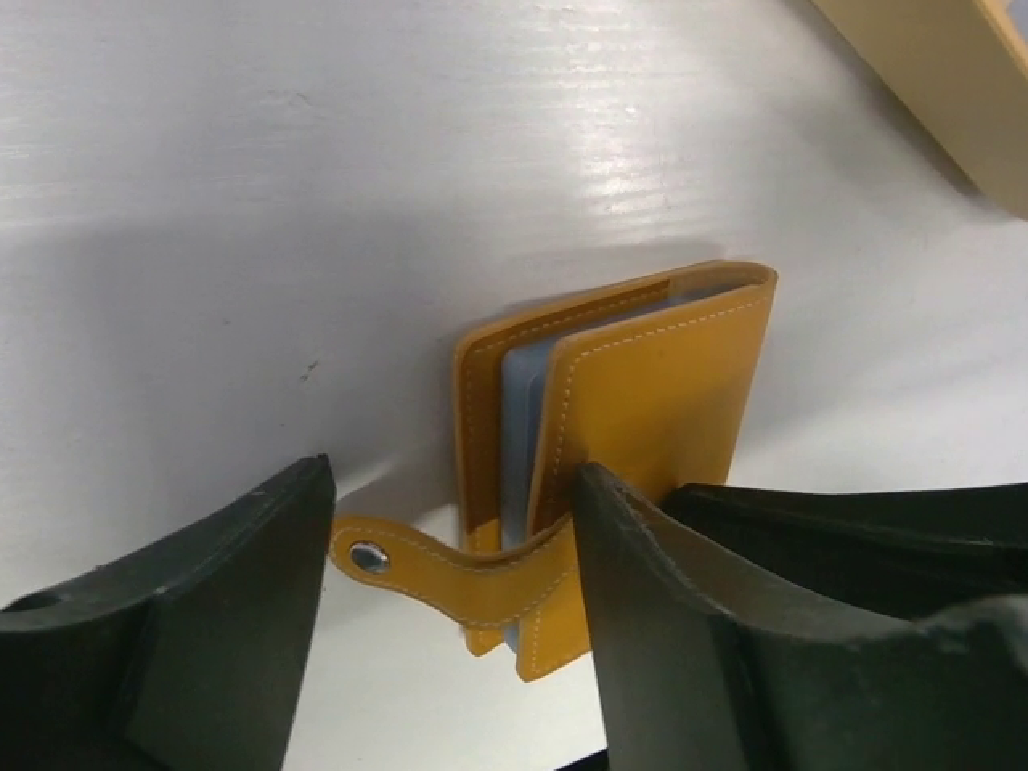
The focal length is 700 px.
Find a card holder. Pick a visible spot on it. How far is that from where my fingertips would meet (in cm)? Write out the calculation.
Where the fingertips would meet: pixel (453, 471), depth ≈ 14.9 cm
Card holder: pixel (652, 338), depth ≈ 14.4 cm
Ahead = object depth - fingertip depth = 14.4 - 14.9 = -0.5 cm
Right of the fingertips ≈ 4.2 cm
Down from the fingertips ≈ -2.8 cm
Straight-line distance = √(ahead² + right² + down²) = √((-0.5)² + 4.2² + (-2.8)²) = 5.1 cm
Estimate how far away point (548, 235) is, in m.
0.147
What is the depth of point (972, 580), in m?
0.125
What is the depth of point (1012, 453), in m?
0.312
